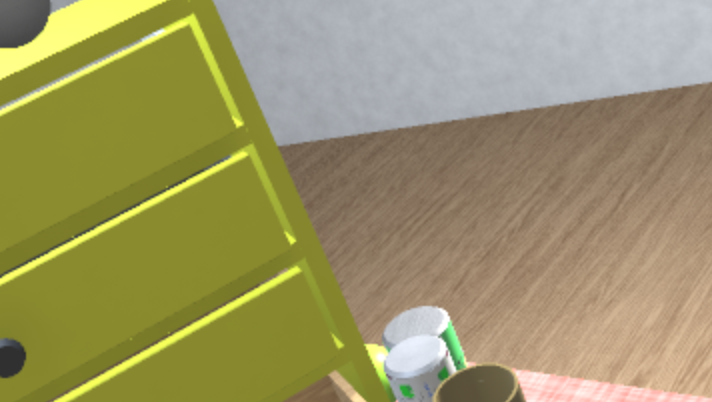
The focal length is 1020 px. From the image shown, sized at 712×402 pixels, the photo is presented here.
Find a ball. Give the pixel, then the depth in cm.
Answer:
(3,3), 72.8 cm

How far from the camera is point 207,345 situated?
2.567ft

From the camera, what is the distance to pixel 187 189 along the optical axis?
74.5cm

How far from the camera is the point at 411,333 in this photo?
1.047 m

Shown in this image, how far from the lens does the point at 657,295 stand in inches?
92.30

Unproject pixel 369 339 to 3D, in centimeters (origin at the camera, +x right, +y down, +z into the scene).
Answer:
(3.4, 36.0, 263.0)

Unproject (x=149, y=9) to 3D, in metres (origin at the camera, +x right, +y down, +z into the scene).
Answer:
(-0.144, -0.133, 0.714)

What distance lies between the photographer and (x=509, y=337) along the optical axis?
7.909ft

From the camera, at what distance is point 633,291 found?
239.3 cm

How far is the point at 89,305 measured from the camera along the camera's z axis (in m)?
0.737

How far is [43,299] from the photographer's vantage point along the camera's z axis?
2.371 ft
